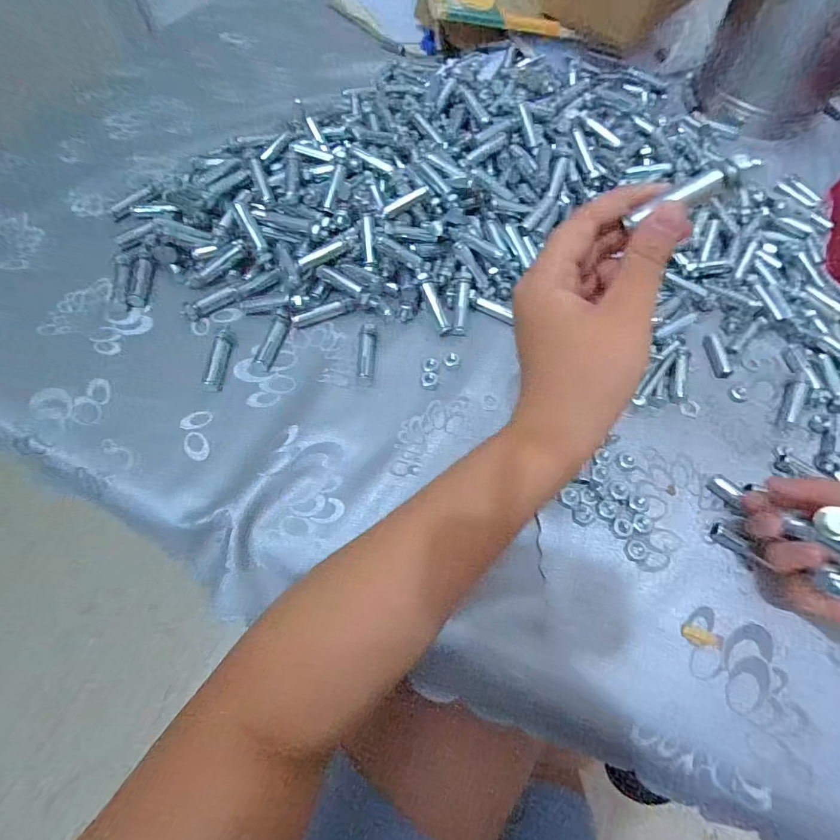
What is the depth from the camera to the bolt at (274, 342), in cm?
34.4
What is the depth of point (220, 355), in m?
0.33
